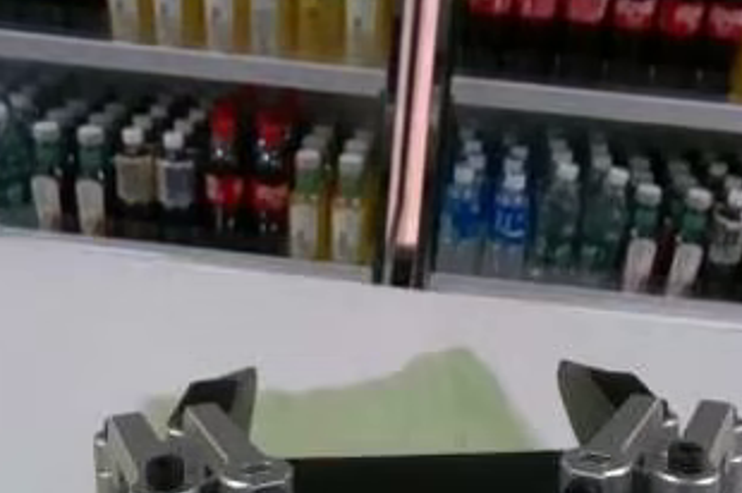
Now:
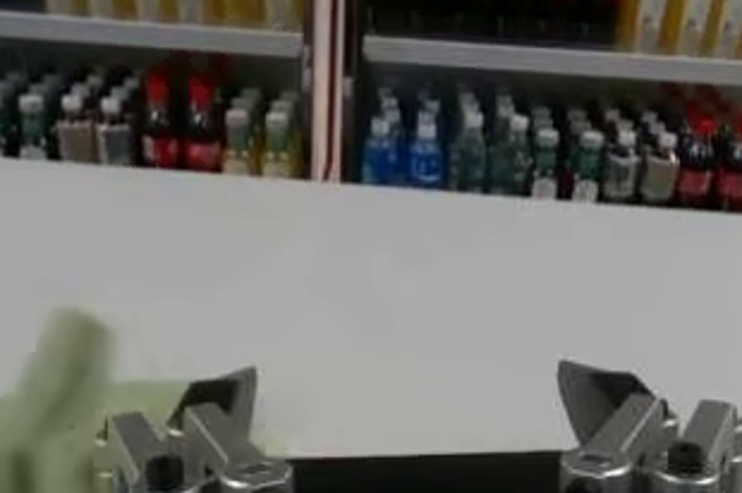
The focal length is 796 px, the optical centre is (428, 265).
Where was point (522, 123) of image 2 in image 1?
[621, 177]
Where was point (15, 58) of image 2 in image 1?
[77, 85]
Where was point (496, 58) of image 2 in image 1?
[597, 105]
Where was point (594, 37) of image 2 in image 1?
[709, 86]
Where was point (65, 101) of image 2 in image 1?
[126, 134]
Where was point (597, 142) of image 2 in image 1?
[704, 201]
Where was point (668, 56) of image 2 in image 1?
out of view
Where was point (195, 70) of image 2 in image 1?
[264, 105]
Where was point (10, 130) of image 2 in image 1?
[67, 161]
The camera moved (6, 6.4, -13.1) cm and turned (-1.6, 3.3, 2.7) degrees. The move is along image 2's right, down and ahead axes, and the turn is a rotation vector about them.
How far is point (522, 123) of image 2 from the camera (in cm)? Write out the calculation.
Match in image 1: (621, 177)
Lens distortion: small
Without the rotation = (621, 177) rotated by (1.6, -3.3, -2.7) degrees = (569, 148)
Parallax in x = 569 - 522 = 47 px
Pixels from centre = 569 - 428 = 141 px
Depth = (focal length × move right - pixels from centre × move ahead) / parallax = (796 × 6 - 141 × (-13.1)) / 47 = (4776 - (-1847.1)) / 47 = 6623.1 / 47 = 140.9 cm
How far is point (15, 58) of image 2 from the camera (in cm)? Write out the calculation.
Match in image 1: (77, 85)
Lens distortion: small
Without the rotation = (77, 85) rotated by (1.6, -3.3, -2.7) degrees = (9, 75)
Parallax in y = 75 - 58 = 17 px
Pixels from centre = 75 - 265 = -190 px
Depth = (focal length × move down - pixels from centre × move ahead) / parallax = (796 × 6.4 - (-190) × (-13.1)) / 17 = (5094.4 - 2489) / 17 = 2605.4 / 17 = 153.3 cm
